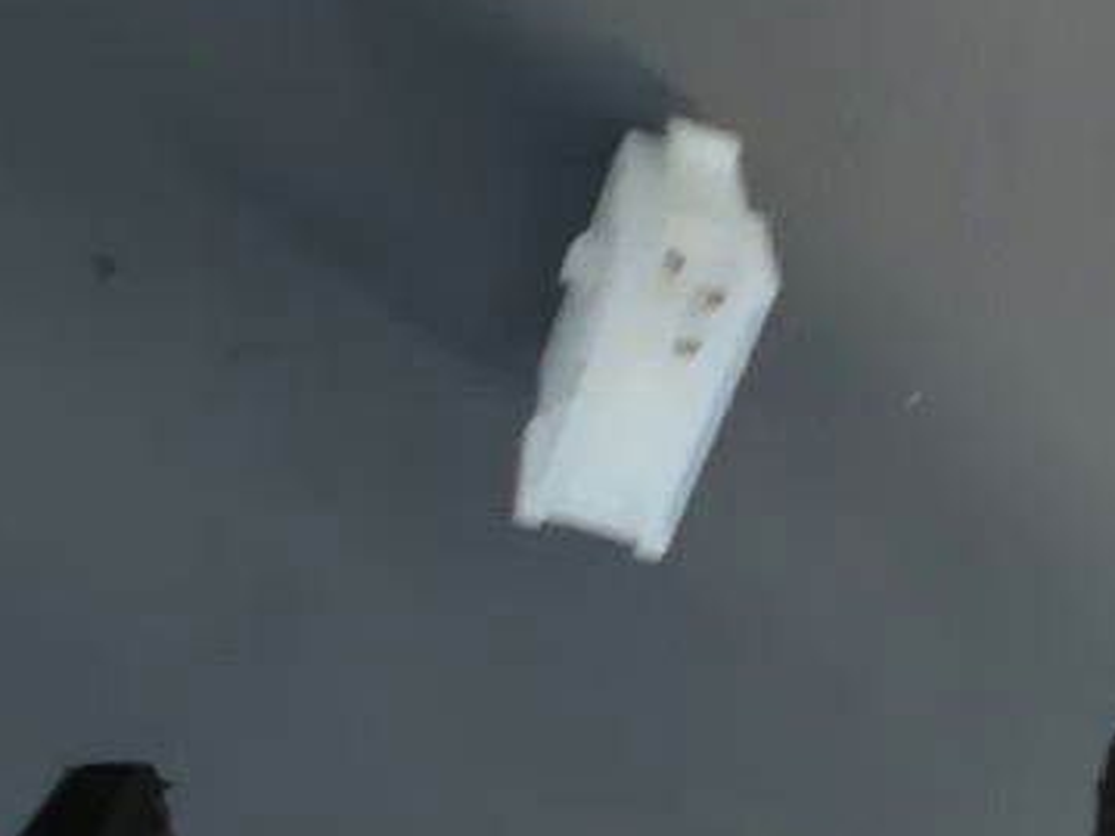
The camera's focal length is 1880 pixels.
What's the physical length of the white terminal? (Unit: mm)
Around 34 mm

